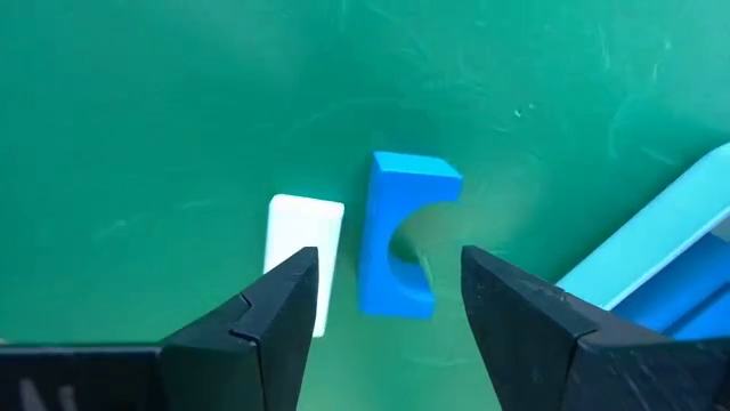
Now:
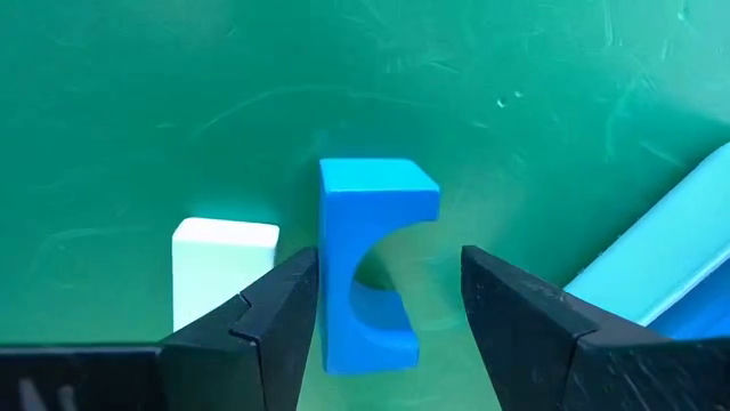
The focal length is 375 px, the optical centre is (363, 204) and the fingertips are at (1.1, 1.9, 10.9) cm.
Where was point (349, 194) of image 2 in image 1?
[390, 174]
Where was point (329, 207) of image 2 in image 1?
[375, 186]
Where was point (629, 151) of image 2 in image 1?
[628, 152]
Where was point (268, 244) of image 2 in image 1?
[336, 216]
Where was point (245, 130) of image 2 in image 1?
[323, 131]
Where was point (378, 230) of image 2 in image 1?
[410, 205]
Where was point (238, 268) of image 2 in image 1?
[312, 234]
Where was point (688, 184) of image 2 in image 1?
[683, 181]
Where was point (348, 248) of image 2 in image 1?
[387, 218]
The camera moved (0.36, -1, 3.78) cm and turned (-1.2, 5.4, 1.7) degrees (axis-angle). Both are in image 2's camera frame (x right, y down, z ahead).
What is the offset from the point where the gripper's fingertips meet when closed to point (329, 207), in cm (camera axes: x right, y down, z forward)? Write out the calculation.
Same point in image 1: (375, 186)
Lens distortion: small
Without the rotation = (375, 186) rotated by (1.2, -5.4, -1.7) degrees = (339, 178)
Disparity in y = 178 - 207 = -29 px
Pixels from centre = 178 - 204 = -26 px
Depth = (focal length × move down - pixels from centre × move ahead) / disparity = (375 × (-1) - (-26) × 3.78) / (-29) = (-375 - (-98.28)) / (-29) = -276.72 / (-29) = 9.5 cm
Right of the camera = (x - centre x) × depth / focal length = (329 - 363) × 9.5 / 375 = -0.9 cm
Down from the camera = (y - centre y) × depth / focal length = (207 - 204) × 9.5 / 375 = 0.1 cm
Offset = (right, down, depth) - fingertips = (-0.9, 0.1, 9.5) - (1.1, 1.9, 10.9) = (-2.0, -1.8, -1.4) cm
Is that point where the fingertips would close? no
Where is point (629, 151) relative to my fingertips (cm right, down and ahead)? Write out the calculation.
Same point in image 1: (628, 152)
Lens distortion: small
Without the rotation = (628, 152) rotated by (1.2, -5.4, -1.7) degrees = (577, 140)
Disparity in x = 577 - 629 = -52 px
Pixels from centre = 577 - 363 = 214 px
Depth = (focal length × move right - pixels from centre × move ahead) / disparity = (375 × 0.36 - 214 × 3.78) / (-52) = (135 - 808.92) / (-52) = -673.92 / (-52) = 13.0 cm
Right of the camera = (x - centre x) × depth / focal length = (629 - 363) × 13.0 / 375 = 9.2 cm
Down from the camera = (y - centre y) × depth / focal length = (151 - 204) × 13.0 / 375 = -1.8 cm
Offset = (right, down, depth) - fingertips = (9.2, -1.8, 13.0) - (1.1, 1.9, 10.9) = (8.1, -3.7, 2.1) cm
Is that point where the fingertips would close? no
